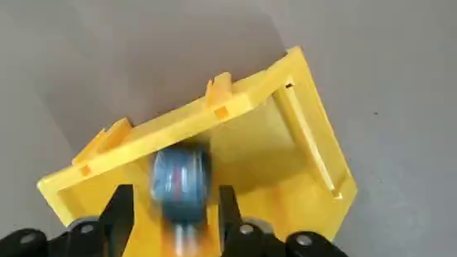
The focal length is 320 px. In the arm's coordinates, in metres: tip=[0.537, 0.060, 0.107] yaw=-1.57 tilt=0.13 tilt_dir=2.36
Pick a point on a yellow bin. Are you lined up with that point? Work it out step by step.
Yellow bin: at (264, 127)
Where the gripper would land: (192, 148)
Offset right in the image ≈ 0.052 m
Offset up in the image ≈ 0.007 m
Image right, in the arm's axes = (cos(yaw), sin(yaw)) = (cos(-1.57), sin(-1.57)) = (0.001, -1.000)
Image up, in the arm's axes = (-sin(yaw), cos(yaw)) = (1.000, 0.001)
Move = offset right · image right + offset up · image up = 0.052 · (0.001, -1.000) + 0.007 · (1.000, 0.001) = (0.007, -0.052) m
Goal = tip + move = (0.537, 0.060) + (0.007, -0.052) = (0.544, 0.008) m
Distance to move = √(0.007² + (-0.052)²) = 0.052 m
Lined up (within 0.02 m)? 0.052 ≥ 0.02, so no
